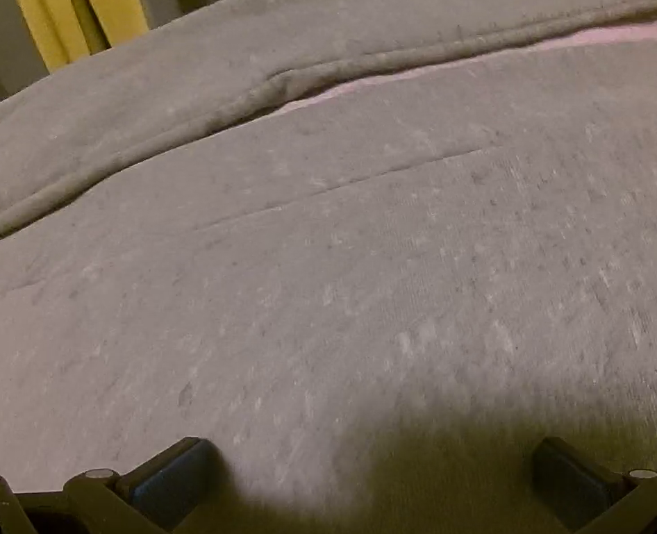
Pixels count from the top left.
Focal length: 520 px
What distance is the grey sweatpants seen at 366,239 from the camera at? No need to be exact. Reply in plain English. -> The camera is 163 mm from the grey sweatpants seen at 366,239.
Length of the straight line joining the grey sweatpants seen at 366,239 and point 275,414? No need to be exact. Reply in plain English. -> It's about 62 mm.
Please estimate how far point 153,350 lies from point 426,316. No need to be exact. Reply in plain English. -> Roughly 85 mm.
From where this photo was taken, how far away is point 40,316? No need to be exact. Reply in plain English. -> Close to 173 mm.
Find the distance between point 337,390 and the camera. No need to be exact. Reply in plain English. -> About 133 mm from the camera.
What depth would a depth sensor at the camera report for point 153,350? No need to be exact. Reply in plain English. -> The depth is 154 mm.
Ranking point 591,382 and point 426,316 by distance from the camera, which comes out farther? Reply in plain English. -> It would be point 426,316.
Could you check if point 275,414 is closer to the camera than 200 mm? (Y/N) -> Y
